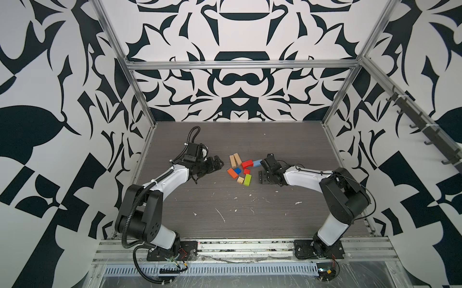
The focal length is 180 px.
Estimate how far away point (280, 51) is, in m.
0.924
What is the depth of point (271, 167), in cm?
76.1
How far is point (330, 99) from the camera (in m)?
1.152
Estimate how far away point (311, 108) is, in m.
1.214
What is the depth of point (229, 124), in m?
1.277
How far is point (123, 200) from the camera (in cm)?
46.1
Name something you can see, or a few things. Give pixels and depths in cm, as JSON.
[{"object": "small green circuit board", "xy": [326, 272], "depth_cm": 71.2}, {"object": "red arch wood block", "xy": [247, 163], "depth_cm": 99.9}, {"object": "lime green wood block", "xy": [247, 178], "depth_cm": 95.6}, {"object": "white slotted cable duct", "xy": [264, 268], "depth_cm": 71.9}, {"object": "orange wood block", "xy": [230, 171], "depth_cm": 99.5}, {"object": "aluminium base rail", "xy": [211, 250], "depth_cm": 76.3}]
